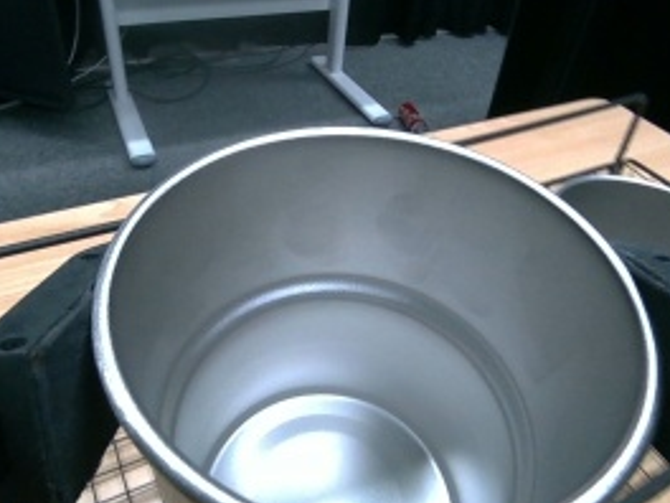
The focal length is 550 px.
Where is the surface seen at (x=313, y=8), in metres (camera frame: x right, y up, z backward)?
(-0.072, 0.795, -1.782)

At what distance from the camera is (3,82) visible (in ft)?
4.695

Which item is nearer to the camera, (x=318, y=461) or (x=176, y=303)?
(x=176, y=303)

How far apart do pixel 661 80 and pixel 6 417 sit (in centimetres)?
134.7

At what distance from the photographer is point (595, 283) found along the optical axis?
8.2 cm

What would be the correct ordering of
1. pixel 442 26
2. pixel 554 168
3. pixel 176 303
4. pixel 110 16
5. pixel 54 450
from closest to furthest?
pixel 54 450, pixel 176 303, pixel 554 168, pixel 110 16, pixel 442 26

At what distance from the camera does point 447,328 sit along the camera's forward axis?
0.112 metres

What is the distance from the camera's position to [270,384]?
0.125 metres

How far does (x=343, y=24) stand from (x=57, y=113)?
958mm

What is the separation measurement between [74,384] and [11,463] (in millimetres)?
11

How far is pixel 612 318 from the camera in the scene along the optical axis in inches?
3.06

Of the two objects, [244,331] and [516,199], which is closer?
[516,199]

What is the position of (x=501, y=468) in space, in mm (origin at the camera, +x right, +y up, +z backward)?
(29, -38, -99)

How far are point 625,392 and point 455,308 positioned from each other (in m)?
0.040

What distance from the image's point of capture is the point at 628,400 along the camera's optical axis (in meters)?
0.070

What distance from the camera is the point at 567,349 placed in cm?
8.6

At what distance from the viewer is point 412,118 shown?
1702 mm
